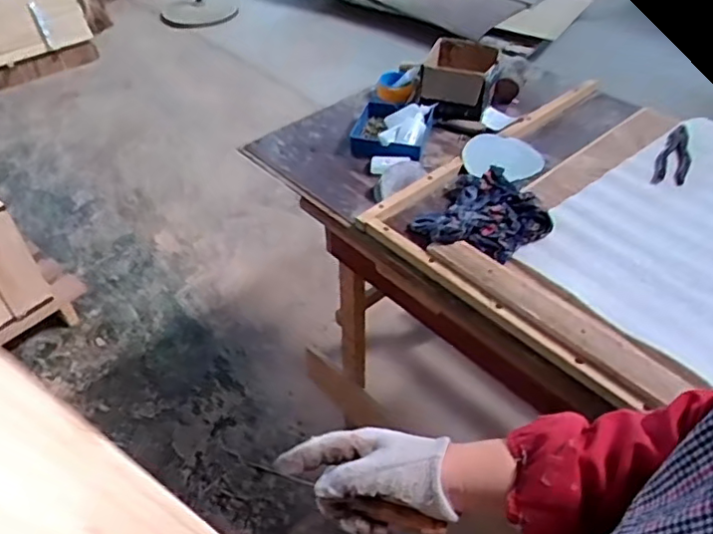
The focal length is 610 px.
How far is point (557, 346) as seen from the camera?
81.1 cm

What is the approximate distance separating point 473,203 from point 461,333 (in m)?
0.213

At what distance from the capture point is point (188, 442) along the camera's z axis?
1.592 m

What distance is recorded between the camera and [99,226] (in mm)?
2186

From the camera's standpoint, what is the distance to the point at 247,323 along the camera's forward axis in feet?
6.063

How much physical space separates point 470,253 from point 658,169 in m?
0.403

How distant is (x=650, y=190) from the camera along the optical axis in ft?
3.337

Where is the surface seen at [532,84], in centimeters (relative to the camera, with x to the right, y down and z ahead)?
(37.0, -38.5, 128.5)

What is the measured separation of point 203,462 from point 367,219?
35.21 inches

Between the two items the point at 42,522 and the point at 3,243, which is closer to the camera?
the point at 42,522

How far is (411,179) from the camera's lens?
108.2cm

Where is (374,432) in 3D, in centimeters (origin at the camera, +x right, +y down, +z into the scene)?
(1.5, 13.9, 51.0)

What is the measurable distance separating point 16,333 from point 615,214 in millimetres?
1622

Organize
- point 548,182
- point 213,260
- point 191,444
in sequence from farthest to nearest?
point 213,260 → point 191,444 → point 548,182

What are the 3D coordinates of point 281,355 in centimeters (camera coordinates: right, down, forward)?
(-21.4, 25.1, 173.9)

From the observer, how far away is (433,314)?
98.3 cm

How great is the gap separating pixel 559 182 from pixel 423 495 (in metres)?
0.732

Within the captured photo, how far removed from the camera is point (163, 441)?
5.214 ft

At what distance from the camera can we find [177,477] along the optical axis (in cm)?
153.2

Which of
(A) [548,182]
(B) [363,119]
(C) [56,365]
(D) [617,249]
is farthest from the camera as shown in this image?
(C) [56,365]

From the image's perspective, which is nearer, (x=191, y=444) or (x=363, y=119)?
(x=363, y=119)

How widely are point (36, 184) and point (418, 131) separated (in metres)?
1.805

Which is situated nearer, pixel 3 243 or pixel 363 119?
pixel 363 119
